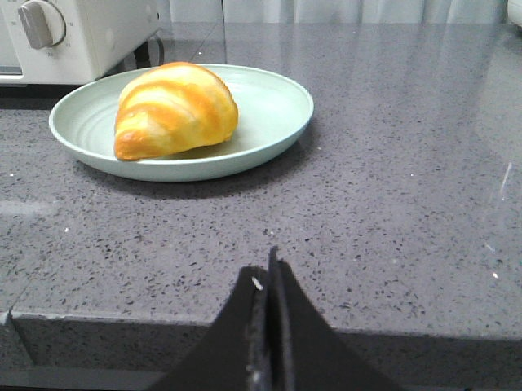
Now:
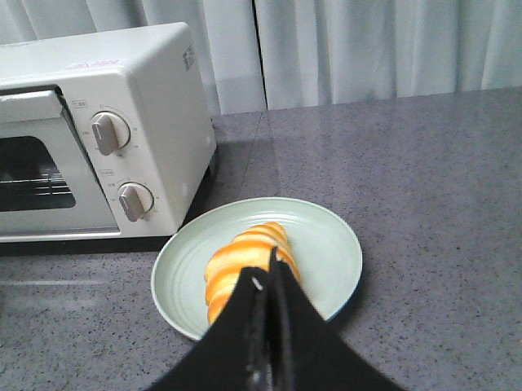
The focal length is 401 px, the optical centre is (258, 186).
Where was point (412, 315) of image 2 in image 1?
[364, 167]
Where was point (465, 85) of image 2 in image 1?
[431, 16]
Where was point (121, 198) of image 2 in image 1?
[21, 11]
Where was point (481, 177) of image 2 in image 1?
[445, 76]
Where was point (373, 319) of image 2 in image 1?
[320, 169]
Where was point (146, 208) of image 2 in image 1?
[55, 39]
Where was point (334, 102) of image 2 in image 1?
[296, 22]
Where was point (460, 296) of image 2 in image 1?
[419, 155]
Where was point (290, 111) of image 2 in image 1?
[249, 24]
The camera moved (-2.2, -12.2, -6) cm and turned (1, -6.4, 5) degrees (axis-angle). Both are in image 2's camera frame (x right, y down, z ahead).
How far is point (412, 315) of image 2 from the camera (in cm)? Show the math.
Same point in image 1: (364, 167)
Lens distortion: small
Corrected for the turn = (364, 167) rotated by (-1, 6.4, -5) degrees = (412, 162)
Shift in y = 162 - 315 = -153 px
Pixels from centre = 162 - 186 = -24 px
Depth = (focal length × move down - pixels from centre × move ahead) / shift = (401 × (-12.2) - (-24) × (-6)) / (-153) = (-4892.2 - 144) / (-153) = -5036.2 / (-153) = 32.9 cm
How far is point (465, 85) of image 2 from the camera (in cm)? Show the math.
Same point in image 1: (431, 16)
Lens distortion: small
Corrected for the turn = (431, 16) rotated by (-1, 6.4, -5) degrees = (469, -2)
Shift in y = -2 - 85 = -87 px
Pixels from centre = -2 - 186 = -188 px
Depth = (focal length × move down - pixels from centre × move ahead) / shift = (401 × (-12.2) - (-188) × (-6)) / (-87) = (-4892.2 - 1128) / (-87) = -6020.2 / (-87) = 69.2 cm
